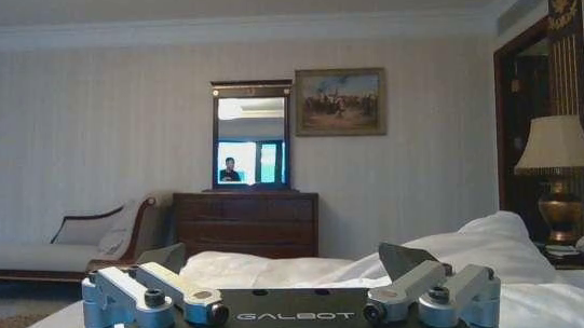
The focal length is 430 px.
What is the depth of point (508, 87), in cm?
350.7
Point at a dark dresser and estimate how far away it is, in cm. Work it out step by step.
Location: (273, 224)
Edges: (175, 224), (317, 224)
Size in pixels = 317 - 175 = 142 px
Physical size ≈ 111.4 cm
Distance from the camera = focal length · physical size / size in pixels = 430 · 111.4 / 142 = 337.3 cm
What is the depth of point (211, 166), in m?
3.843
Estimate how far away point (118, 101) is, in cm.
397.8
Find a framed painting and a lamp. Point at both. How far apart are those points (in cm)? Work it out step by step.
Framed painting: pixel (340, 103), depth ≈ 377.3 cm
Lamp: pixel (558, 151), depth ≈ 224.2 cm
Gap across the image ≈ 97.6 cm
Depth gap = 377.3 - 224.2 = 153.1 cm
Distance = √(gap across the image² + depth gap²) = √(97.6² + 153.1²) = 181.6 cm
